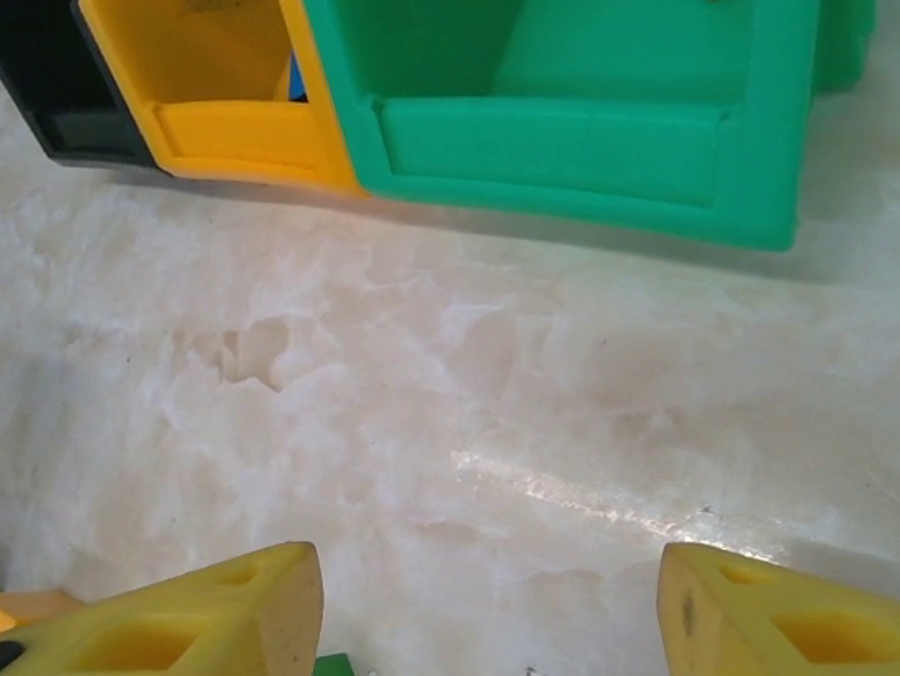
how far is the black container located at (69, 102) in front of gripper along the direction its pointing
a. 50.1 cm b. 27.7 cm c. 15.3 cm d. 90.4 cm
b
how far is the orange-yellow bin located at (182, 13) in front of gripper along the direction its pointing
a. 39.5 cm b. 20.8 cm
b
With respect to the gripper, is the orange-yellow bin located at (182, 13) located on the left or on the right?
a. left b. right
a
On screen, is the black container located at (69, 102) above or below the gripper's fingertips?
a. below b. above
b
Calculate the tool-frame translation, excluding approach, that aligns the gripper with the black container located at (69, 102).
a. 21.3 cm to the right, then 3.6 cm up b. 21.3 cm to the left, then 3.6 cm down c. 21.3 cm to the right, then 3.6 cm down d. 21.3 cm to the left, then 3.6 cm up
d
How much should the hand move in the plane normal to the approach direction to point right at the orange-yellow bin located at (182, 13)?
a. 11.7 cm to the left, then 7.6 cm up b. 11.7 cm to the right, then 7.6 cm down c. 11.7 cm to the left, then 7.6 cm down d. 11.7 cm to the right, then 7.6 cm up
a
